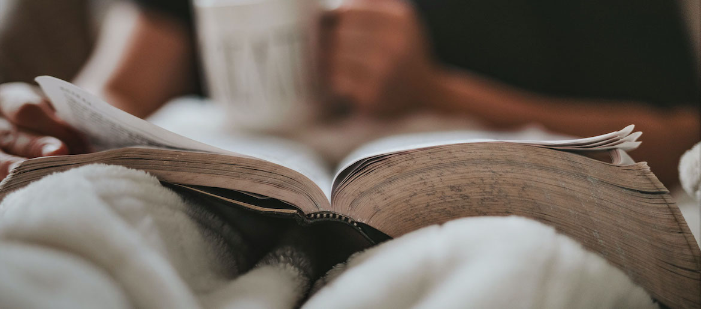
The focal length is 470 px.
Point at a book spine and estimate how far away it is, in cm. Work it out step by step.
Location: (332, 218)
Opposite edges: (306, 215), (359, 226)
Apparent span = sqrt((359 - 306)**2 + (226 - 215)**2) = 54 px
Real span ~ 2.5 cm
Depth = focal length * real span / apparent span = 470 * 2.5 / 54 = 21.8 cm
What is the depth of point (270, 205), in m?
0.22
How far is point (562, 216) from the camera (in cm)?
21.4
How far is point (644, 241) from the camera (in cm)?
20.1
